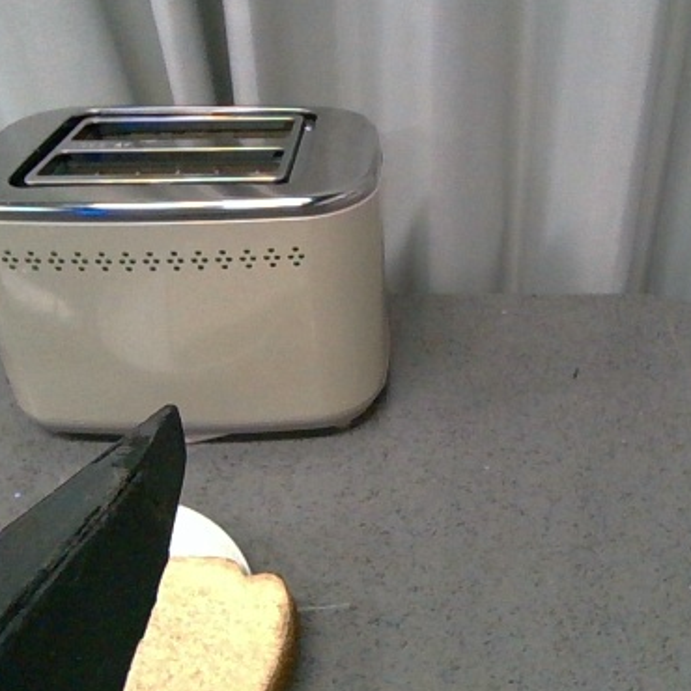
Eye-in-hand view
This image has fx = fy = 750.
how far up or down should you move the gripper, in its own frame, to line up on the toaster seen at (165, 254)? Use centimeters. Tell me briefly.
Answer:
The gripper should go 13.2 cm down.
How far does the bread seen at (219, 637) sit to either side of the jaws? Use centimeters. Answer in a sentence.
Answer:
Measured left/right from the fingertips, the bread seen at (219, 637) sits 9.9 cm left.
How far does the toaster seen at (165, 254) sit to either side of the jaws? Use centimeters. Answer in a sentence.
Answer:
Measured left/right from the fingertips, the toaster seen at (165, 254) sits 14.5 cm left.
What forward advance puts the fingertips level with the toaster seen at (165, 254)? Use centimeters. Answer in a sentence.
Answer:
Along the gripper's pointing direction, the toaster seen at (165, 254) lies ahead of the fingertips by 27.8 cm.
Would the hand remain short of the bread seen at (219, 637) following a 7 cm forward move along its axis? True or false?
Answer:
True.
